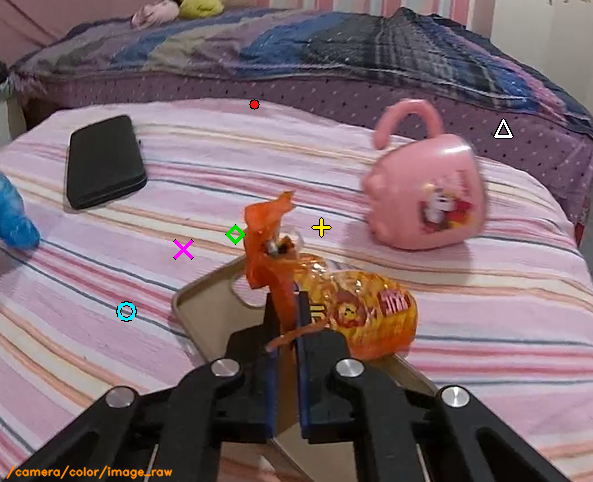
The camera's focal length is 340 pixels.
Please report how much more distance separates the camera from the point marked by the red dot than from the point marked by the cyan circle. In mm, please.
181
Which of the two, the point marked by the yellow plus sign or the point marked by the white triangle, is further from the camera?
point marked by the white triangle
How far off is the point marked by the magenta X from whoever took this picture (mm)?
207
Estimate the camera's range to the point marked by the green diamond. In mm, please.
218
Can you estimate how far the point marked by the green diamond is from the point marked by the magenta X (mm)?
35
